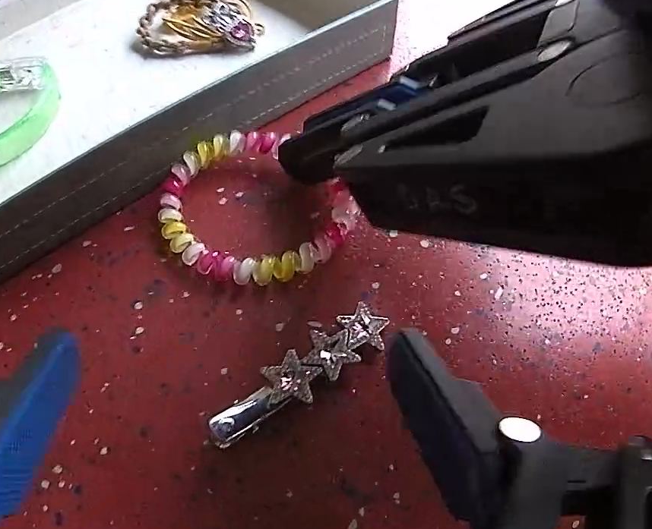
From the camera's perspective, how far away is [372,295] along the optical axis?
15.6cm

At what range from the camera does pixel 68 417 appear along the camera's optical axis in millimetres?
126

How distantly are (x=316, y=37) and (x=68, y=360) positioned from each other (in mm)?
152

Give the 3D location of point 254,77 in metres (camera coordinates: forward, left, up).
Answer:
(0.167, 0.026, 0.071)

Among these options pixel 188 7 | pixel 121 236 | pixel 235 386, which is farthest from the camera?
pixel 188 7

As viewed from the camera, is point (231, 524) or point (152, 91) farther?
point (152, 91)

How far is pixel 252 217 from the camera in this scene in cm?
17.0

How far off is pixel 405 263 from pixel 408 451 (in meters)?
0.064

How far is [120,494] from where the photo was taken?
0.117m

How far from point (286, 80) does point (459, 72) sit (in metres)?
0.076

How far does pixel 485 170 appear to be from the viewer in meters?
0.069

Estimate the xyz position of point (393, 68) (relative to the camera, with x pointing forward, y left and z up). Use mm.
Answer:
(221, -37, 97)

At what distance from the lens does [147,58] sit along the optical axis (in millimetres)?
215

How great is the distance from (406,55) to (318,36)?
0.237 ft

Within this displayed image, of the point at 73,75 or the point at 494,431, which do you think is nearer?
the point at 494,431

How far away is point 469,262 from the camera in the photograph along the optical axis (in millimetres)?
164

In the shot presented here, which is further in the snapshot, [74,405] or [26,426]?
[74,405]

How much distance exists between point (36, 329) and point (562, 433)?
7.11 inches

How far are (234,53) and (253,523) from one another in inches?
8.25

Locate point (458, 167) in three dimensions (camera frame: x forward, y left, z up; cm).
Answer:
(7.4, -2.2, 1.5)

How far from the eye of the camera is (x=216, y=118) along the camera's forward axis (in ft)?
0.552

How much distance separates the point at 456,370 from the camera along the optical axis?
143 millimetres

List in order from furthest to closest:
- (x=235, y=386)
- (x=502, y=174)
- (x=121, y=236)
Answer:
1. (x=121, y=236)
2. (x=235, y=386)
3. (x=502, y=174)
